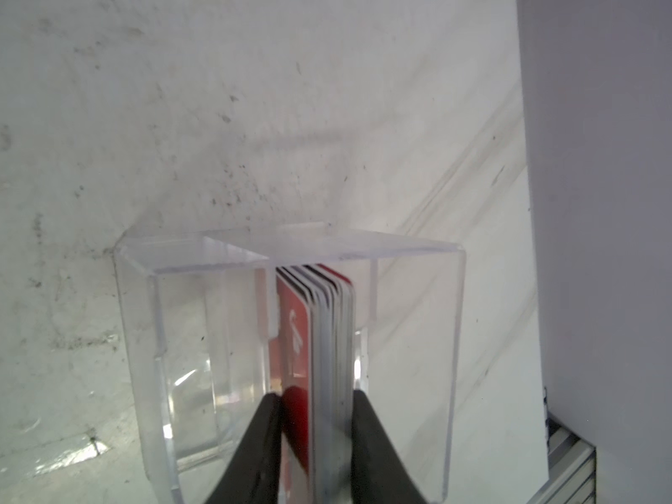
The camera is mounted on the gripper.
- Distance of the credit cards at (318, 314) from camera < 0.05 meters?
(A) Yes (B) No
- (B)
- What distance separates pixel (504, 415) from the credit cards at (318, 314)?
(A) 0.13 meters (B) 0.26 meters
- (B)
- Compare the depth of pixel (504, 415) and pixel (4, 74); which is closer to the camera?
(A) pixel (504, 415) (B) pixel (4, 74)
- (B)
- does pixel (161, 168) exceed 0.053 meters in distance from the camera
(A) No (B) Yes
- (B)
- Is pixel (274, 37) at a shallower depth than pixel (45, 87)?
(A) Yes (B) No
- (B)
- Tell me the distance from the viewpoint to pixel (213, 485).
(A) 0.29 meters (B) 0.14 meters
- (B)
